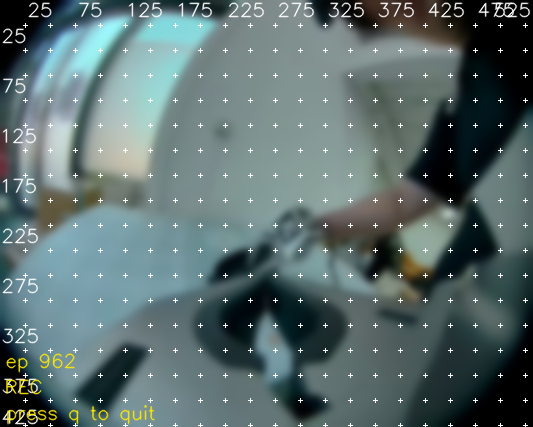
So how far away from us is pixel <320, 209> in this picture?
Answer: The depth is 1221 mm.
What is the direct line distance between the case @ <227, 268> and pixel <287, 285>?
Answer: Best guess: 255 mm.
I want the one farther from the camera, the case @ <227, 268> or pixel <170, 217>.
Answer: My answer is pixel <170, 217>.
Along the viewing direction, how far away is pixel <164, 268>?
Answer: Depth: 244 mm.
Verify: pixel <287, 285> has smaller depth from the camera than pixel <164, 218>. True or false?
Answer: True.
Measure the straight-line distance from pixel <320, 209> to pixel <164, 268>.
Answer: Approximately 1272 mm.
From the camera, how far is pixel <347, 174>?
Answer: Roughly 1239 mm.
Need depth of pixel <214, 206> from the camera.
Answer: Looks like 803 mm.
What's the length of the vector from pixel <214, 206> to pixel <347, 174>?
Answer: My estimate is 1388 mm.
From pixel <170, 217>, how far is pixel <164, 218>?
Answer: About 23 mm apart.
